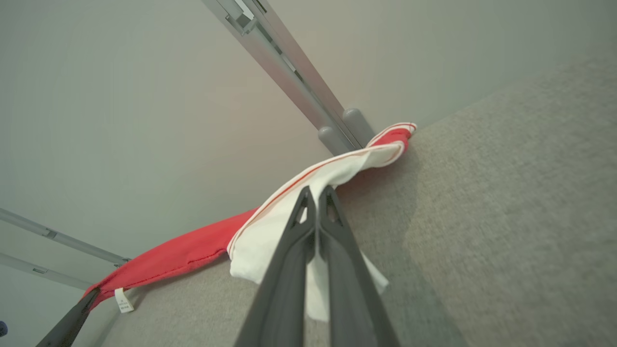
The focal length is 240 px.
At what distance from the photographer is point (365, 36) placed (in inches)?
16.24

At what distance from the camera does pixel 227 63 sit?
443 mm

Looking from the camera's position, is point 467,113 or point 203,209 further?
point 203,209

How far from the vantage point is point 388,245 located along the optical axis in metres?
0.142

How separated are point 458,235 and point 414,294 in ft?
0.124

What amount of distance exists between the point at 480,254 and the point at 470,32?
17.85 inches

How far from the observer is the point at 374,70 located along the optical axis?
45.4cm

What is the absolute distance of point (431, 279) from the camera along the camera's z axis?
0.115 metres

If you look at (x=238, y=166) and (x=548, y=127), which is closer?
(x=548, y=127)

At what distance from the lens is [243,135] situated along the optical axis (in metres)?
0.553

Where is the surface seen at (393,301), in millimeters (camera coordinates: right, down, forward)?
(44, 66, 120)

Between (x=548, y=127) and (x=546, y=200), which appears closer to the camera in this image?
(x=546, y=200)

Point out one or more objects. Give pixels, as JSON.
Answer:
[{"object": "white sleeve", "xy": [270, 232]}]

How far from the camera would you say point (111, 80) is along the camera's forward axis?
0.464 m

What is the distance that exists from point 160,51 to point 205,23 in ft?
0.350

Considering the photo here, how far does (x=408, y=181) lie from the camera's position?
0.546ft

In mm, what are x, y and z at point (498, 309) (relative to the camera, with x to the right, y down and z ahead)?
(78, 56, 93)

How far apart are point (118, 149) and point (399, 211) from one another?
69.4 centimetres
